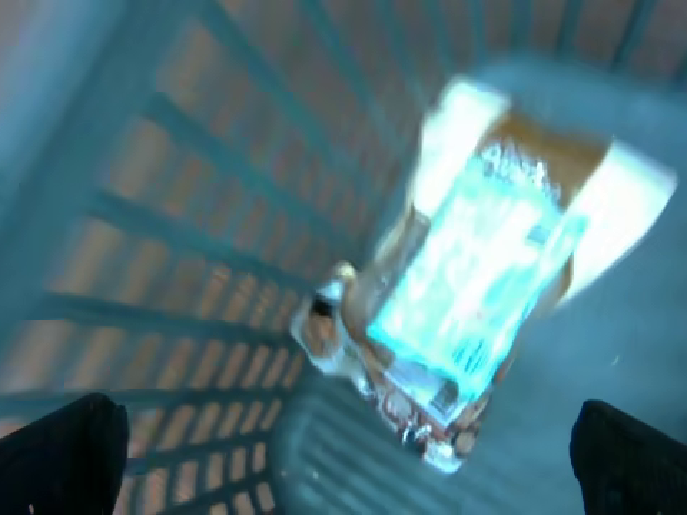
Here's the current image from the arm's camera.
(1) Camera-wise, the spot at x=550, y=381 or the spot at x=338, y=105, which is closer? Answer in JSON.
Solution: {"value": "spot at x=338, y=105"}
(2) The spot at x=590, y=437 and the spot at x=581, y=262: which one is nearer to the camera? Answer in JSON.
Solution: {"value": "spot at x=590, y=437"}
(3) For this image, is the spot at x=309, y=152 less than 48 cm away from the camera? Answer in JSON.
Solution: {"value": true}
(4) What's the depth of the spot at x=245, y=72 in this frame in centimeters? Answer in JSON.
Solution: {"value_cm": 17}
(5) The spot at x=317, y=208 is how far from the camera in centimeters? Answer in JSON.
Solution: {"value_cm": 25}
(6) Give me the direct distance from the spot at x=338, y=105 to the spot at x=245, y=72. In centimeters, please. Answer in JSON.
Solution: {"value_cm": 7}
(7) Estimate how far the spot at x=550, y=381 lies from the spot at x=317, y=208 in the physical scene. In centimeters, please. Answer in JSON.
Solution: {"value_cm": 18}
